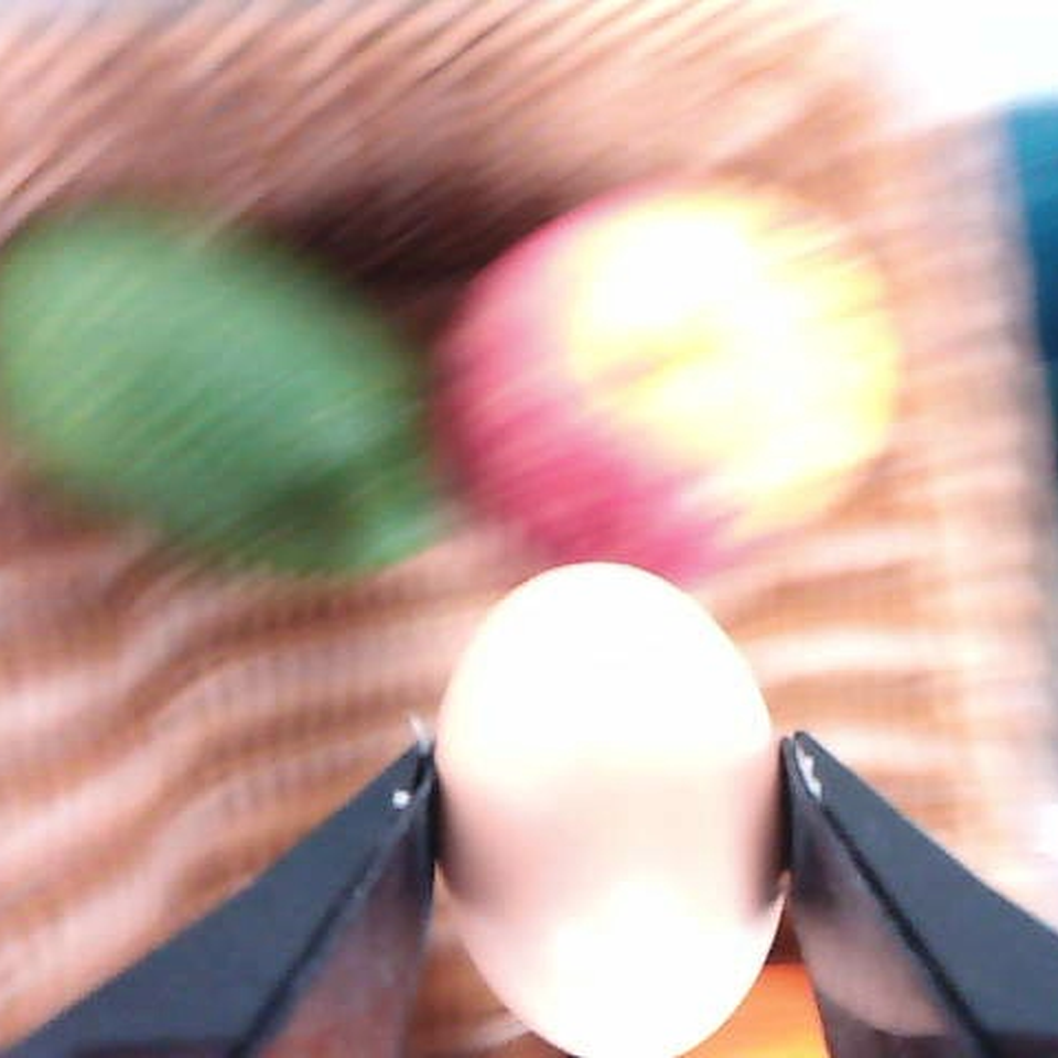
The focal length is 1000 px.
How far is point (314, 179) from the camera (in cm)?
18.4
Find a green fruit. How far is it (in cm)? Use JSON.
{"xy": [179, 373], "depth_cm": 15.5}
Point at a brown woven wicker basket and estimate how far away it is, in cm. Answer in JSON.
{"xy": [124, 721], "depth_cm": 19.3}
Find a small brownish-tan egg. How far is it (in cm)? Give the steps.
Pixel: (609, 761)
Opposite edges: (444, 819), (776, 804)
Span in pixels = sqrt((776 - 444)^2 + (819 - 804)^2) = 332 px
Physical span: about 3.8 cm
Depth = focal length * physical span / span in pixels = 1000 * 3.8 / 332 = 11.4 cm
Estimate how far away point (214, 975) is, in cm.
7.7
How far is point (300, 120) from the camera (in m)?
0.175
